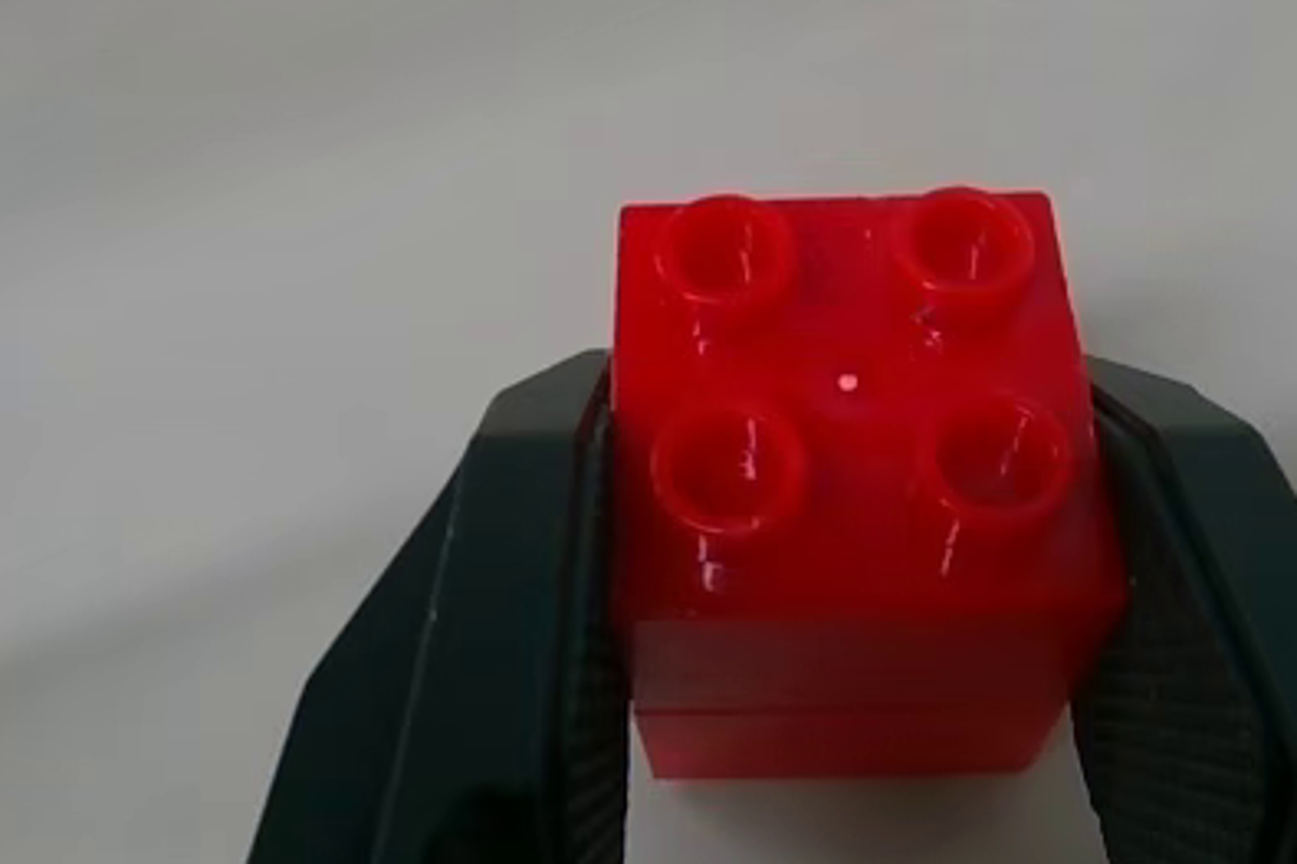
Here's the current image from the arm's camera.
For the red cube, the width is 0.029 meters.
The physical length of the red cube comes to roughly 0.041 meters.
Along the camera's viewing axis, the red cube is 0.077 meters out.
